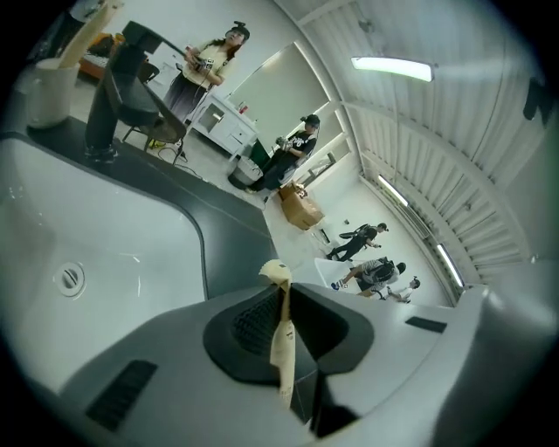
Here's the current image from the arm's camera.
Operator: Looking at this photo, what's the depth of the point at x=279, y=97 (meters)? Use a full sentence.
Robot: Measured from the camera, the point at x=279, y=97 is 2.13 metres away.
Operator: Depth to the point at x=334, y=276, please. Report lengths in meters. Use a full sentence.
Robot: Measured from the camera, the point at x=334, y=276 is 1.78 metres away.
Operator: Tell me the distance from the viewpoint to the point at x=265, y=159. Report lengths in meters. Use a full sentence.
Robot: The camera's distance to the point at x=265, y=159 comes out to 2.33 metres.
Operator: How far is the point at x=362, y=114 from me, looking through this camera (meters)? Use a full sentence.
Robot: In camera coordinates, the point at x=362, y=114 has a depth of 2.34 metres.
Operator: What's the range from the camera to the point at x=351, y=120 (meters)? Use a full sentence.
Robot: The range from the camera to the point at x=351, y=120 is 2.62 metres.
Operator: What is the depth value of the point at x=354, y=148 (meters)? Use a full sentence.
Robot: The point at x=354, y=148 is at a depth of 3.61 metres.
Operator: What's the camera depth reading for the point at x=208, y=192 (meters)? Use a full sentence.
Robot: Relative to the camera, the point at x=208, y=192 sits at a depth of 0.27 metres.
